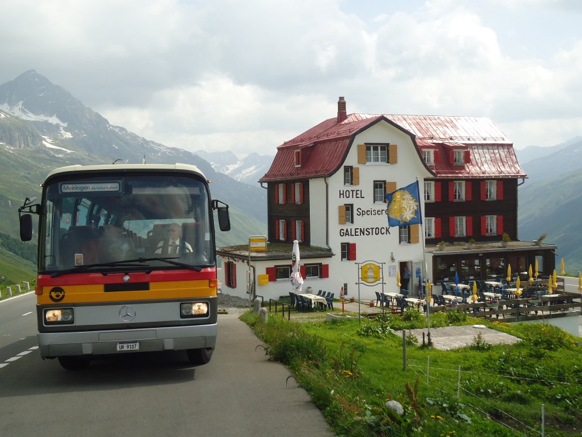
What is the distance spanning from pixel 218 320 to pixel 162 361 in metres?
9.25

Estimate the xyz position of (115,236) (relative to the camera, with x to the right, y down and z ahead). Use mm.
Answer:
(-2773, 278, 10080)

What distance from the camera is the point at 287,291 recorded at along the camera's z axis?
39708mm

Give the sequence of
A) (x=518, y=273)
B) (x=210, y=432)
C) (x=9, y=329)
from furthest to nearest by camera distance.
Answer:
(x=518, y=273) → (x=9, y=329) → (x=210, y=432)

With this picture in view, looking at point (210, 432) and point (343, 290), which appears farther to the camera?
point (343, 290)

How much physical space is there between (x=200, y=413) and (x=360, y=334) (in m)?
12.9

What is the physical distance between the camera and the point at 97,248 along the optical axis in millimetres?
10021

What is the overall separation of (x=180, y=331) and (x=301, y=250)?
1266 inches

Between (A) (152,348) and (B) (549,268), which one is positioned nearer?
(A) (152,348)

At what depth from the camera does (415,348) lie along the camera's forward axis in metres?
19.1

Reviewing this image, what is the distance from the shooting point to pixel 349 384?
958 cm

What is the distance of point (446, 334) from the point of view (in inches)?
899

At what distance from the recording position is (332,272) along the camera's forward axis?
41789mm

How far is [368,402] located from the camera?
8364 mm

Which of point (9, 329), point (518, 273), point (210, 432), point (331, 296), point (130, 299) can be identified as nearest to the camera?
point (210, 432)

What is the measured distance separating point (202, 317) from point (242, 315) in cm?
1122

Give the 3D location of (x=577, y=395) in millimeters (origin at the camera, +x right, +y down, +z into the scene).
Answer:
(5563, 3427, 12460)

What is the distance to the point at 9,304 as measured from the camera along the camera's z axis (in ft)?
112

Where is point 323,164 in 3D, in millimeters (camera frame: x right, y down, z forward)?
(2232, -3655, 43510)

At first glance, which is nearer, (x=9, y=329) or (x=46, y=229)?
(x=46, y=229)

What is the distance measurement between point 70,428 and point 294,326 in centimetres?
764

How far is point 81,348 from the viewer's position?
32.4 feet

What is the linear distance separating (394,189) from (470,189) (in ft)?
27.6
